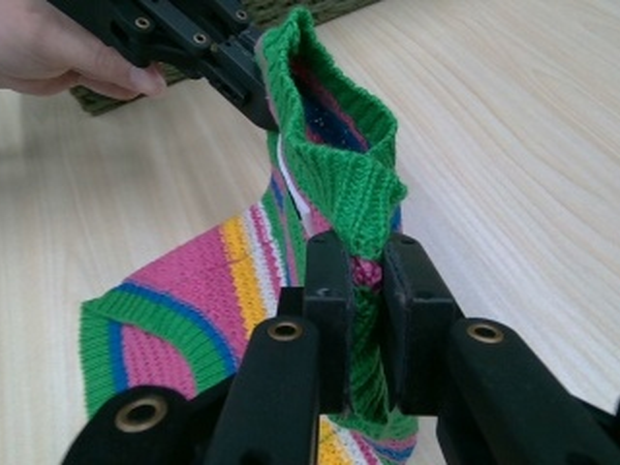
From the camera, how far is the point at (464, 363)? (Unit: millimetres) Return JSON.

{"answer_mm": 61}

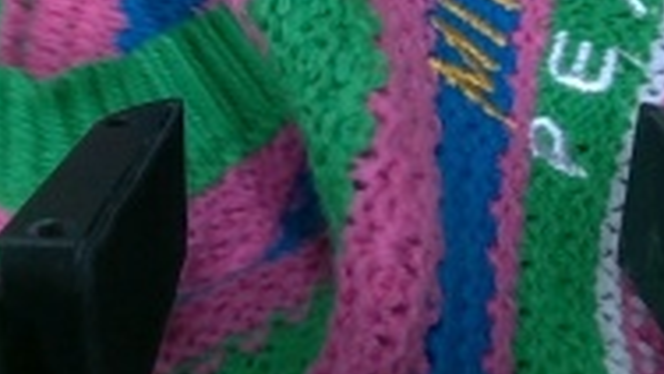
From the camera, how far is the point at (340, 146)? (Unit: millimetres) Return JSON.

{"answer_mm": 87}

